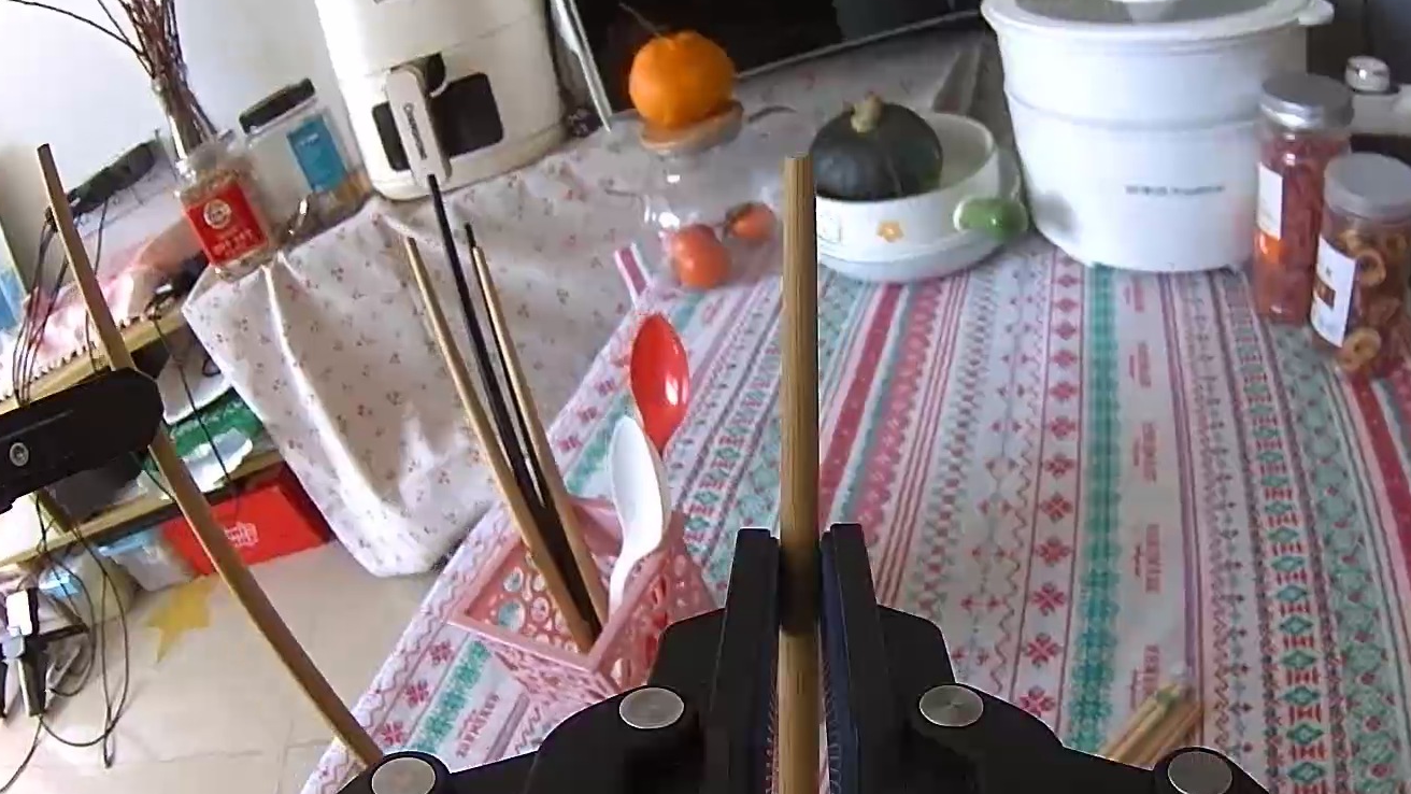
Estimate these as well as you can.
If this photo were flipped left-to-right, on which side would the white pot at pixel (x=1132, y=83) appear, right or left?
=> left
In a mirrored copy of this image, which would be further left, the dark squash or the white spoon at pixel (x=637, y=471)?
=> the dark squash
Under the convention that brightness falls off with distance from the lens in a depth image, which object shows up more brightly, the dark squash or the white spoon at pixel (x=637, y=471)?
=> the white spoon
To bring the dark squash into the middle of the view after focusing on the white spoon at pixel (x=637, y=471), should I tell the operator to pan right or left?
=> right
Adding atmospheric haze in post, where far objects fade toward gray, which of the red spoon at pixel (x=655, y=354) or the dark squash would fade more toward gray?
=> the dark squash
